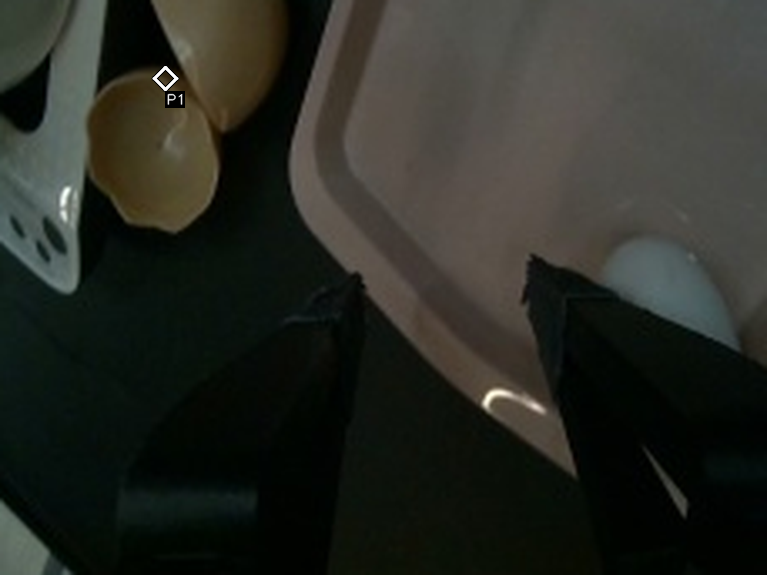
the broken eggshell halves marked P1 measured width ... 44 millimetres
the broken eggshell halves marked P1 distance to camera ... 163 millimetres
